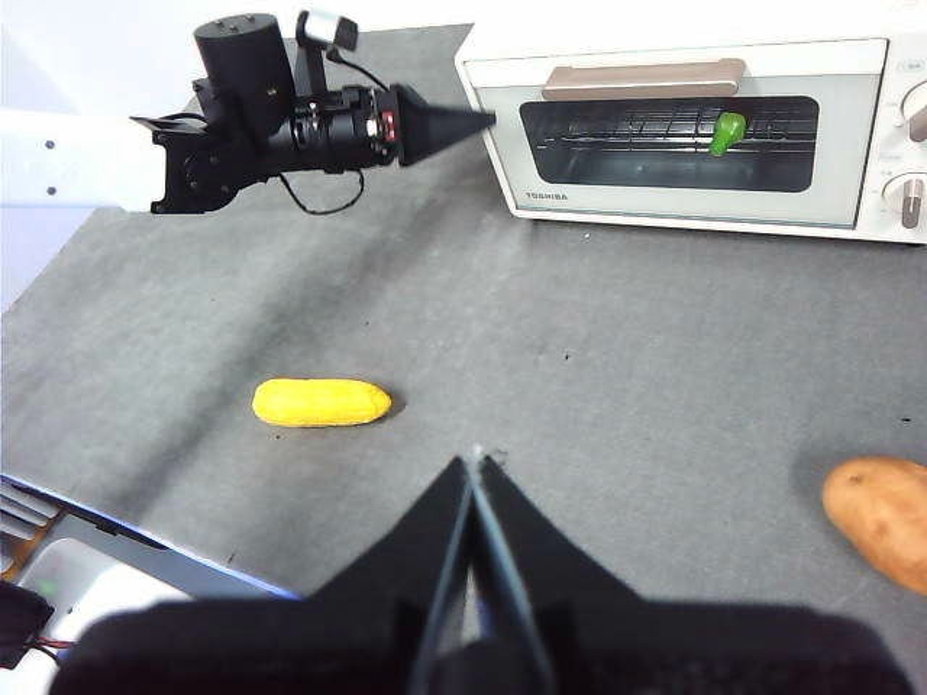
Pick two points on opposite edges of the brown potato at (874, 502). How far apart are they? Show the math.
Actual size ≈ 6.5 cm
Opposite edges: (874, 456), (874, 568)
Size in pixels = 568 − 456 = 112 px
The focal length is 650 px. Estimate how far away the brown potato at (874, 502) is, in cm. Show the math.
Depth = focal length × actual size ÷ size in pixels = 650 × 6.5 ÷ 112 = 37.7 cm
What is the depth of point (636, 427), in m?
0.503
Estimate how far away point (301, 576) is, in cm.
52.1
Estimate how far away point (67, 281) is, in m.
0.864
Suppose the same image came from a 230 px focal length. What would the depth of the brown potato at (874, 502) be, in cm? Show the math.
Depth = focal length × actual size ÷ size in pixels = 230 × 6.5 ÷ 112 = 13.3 cm
